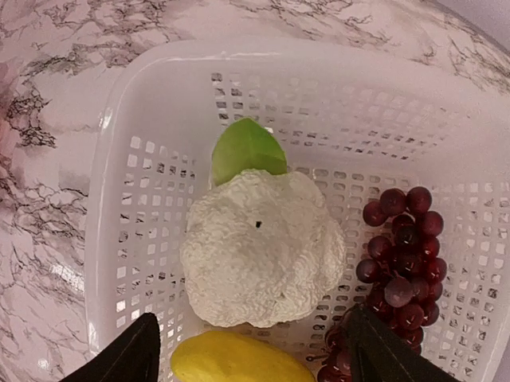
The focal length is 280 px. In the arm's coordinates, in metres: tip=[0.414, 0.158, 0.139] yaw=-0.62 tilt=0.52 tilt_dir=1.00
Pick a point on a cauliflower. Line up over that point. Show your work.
Cauliflower: pixel (263, 248)
Spot straight below the gripper: (253, 289)
Offset right in the image: about 0.006 m
Offset up in the image: about 0.023 m
Image right, in the arm's axes = (cos(yaw), sin(yaw)) = (cos(-0.62), sin(-0.62)) = (0.814, -0.581)
Image up, in the arm's axes = (-sin(yaw), cos(yaw)) = (0.581, 0.814)
Move = offset right * image right + offset up * image up = 0.006 * (0.814, -0.581) + 0.023 * (0.581, 0.814) = (0.018, 0.015) m
Goal = tip + move = (0.414, 0.158) + (0.018, 0.015) = (0.432, 0.173) m
Length of the move = sqrt(0.018^2 + 0.015^2) = 0.023 m
Lined up before the move (within 0.02 m)? 0.023 >= 0.02, so no
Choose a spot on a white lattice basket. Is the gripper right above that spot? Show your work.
White lattice basket: pixel (369, 122)
Spot straight below the gripper: (253, 289)
Offset right in the image: about 0.076 m
Offset up in the image: about 0.096 m
Image right, in the arm's axes = (cos(yaw), sin(yaw)) = (cos(-0.62), sin(-0.62)) = (0.814, -0.581)
Image up, in the arm's axes = (-sin(yaw), cos(yaw)) = (0.581, 0.814)
Move = offset right * image right + offset up * image up = 0.076 * (0.814, -0.581) + 0.096 * (0.581, 0.814) = (0.118, 0.034) m
Goal = tip + move = (0.414, 0.158) + (0.118, 0.034) = (0.532, 0.192) m
Length of the move = sqrt(0.118^2 + 0.034^2) = 0.123 m
Lined up (within 0.02 m)? 0.123 >= 0.02, so no
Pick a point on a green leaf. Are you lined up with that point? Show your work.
Green leaf: pixel (245, 146)
Spot straight below the gripper: (253, 289)
Offset right in the image: about -0.003 m
Offset up in the image: about 0.082 m
Image right, in the arm's axes = (cos(yaw), sin(yaw)) = (cos(-0.62), sin(-0.62)) = (0.814, -0.581)
Image up, in the arm's axes = (-sin(yaw), cos(yaw)) = (0.581, 0.814)
Move = offset right * image right + offset up * image up = -0.003 * (0.814, -0.581) + 0.082 * (0.581, 0.814) = (0.045, 0.068) m
Goal = tip + move = (0.414, 0.158) + (0.045, 0.068) = (0.459, 0.226) m
Length of the move = sqrt(0.045^2 + 0.068^2) = 0.082 m
Lined up (within 0.02 m)? 0.082 >= 0.02, so no
